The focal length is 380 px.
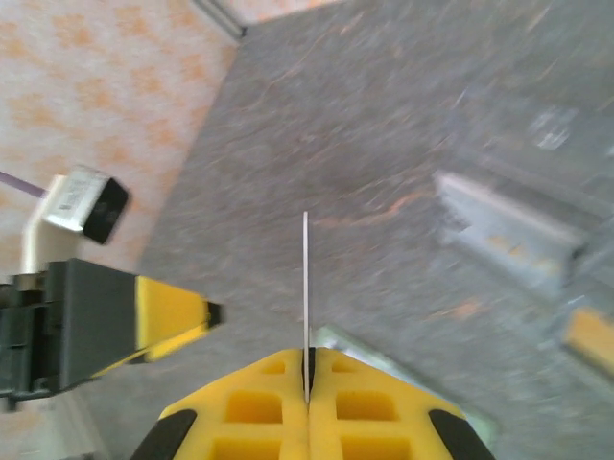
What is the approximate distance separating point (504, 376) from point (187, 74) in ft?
2.31

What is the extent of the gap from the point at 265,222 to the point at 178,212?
22.1 cm

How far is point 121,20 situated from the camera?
2.030 ft

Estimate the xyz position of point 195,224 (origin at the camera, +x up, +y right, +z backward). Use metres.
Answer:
(0.003, -0.174, -0.565)

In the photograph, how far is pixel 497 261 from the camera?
0.24m

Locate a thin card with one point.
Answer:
(306,287)

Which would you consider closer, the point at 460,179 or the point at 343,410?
the point at 343,410

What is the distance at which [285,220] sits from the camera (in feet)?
1.44

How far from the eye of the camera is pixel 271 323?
1.301 feet

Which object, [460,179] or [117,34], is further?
[117,34]

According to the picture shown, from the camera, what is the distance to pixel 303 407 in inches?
2.52

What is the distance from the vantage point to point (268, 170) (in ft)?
1.63

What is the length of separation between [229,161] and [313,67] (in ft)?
0.59

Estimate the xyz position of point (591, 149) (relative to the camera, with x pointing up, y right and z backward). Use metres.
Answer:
(0.041, 0.149, -0.197)

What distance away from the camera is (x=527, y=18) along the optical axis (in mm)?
329

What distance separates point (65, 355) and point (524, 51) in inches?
15.45

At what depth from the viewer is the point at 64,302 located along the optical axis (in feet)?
0.58

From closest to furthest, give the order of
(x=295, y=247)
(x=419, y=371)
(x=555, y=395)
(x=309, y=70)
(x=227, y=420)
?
1. (x=227, y=420)
2. (x=555, y=395)
3. (x=419, y=371)
4. (x=295, y=247)
5. (x=309, y=70)
